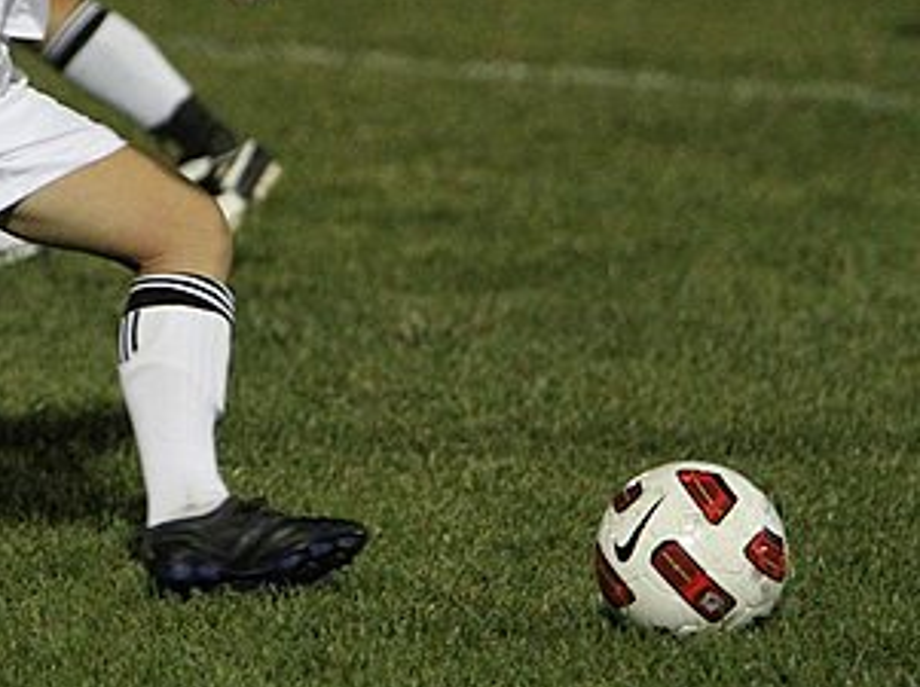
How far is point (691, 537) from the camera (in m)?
9.102
